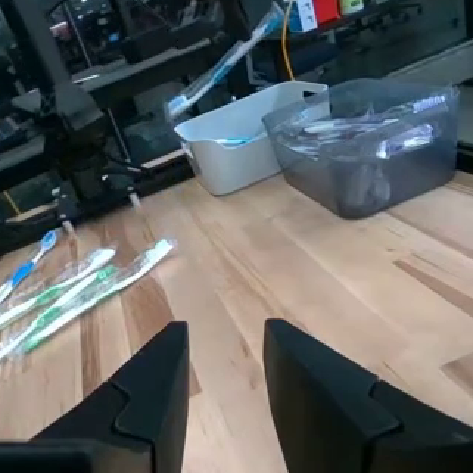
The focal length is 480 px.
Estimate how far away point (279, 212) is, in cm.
53.1
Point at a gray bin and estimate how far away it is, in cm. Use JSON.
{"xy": [360, 180], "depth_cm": 44.7}
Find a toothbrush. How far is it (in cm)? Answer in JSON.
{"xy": [49, 240], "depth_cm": 68.6}
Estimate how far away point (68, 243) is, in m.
0.67
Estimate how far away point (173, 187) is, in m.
0.72
